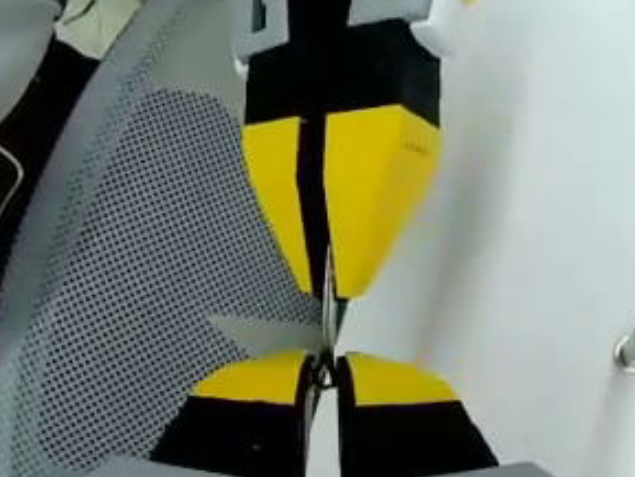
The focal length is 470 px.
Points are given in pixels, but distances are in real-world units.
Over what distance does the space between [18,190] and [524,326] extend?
0.875 feet

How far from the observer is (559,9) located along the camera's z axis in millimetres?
268

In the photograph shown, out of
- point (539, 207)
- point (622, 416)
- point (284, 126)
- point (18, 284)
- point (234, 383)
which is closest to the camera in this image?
point (234, 383)

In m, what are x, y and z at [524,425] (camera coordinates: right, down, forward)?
(0.096, 0.092, 0.193)

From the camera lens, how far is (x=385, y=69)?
0.102 m

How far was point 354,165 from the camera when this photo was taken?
0.107 meters

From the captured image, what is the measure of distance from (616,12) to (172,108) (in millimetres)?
303

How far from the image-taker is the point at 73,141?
227 millimetres

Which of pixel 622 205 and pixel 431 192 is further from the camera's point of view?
pixel 431 192

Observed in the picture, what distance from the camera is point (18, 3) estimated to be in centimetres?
17.9

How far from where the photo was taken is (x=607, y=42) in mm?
239

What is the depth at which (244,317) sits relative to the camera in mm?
267

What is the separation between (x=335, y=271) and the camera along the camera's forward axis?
0.379 feet

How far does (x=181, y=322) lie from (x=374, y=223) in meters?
0.171

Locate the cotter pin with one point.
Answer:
(324, 313)

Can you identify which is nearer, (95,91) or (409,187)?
(409,187)

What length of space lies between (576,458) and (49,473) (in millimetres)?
243

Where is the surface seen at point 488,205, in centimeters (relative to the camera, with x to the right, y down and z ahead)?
(9.6, -1.6, 24.8)
